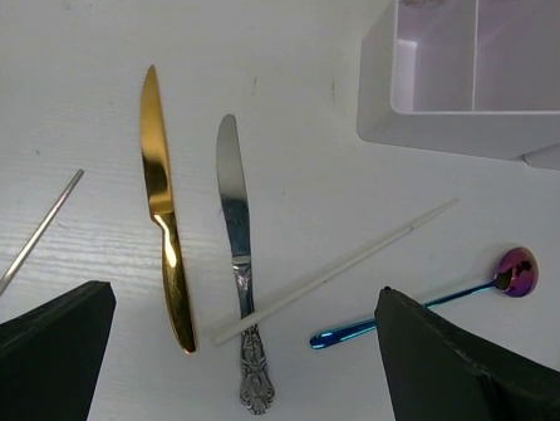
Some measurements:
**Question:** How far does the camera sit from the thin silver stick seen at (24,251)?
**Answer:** 345 mm

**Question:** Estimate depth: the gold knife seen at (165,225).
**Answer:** 365 mm

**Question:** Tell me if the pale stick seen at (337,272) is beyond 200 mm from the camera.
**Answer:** yes

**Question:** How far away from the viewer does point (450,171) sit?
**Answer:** 418 mm

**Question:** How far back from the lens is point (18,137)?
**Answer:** 356 mm

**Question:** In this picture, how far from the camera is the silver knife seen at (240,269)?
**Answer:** 373 mm

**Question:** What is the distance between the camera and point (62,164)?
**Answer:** 360 mm

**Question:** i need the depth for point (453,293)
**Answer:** 405 mm

